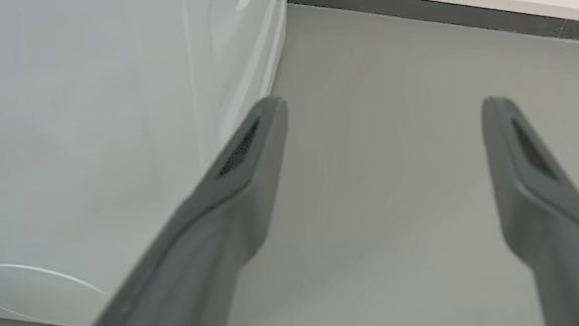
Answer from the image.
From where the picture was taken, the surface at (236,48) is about 17.8 in away.
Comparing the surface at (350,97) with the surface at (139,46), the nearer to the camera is the surface at (139,46).
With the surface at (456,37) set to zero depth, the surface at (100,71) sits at -23.0 in.
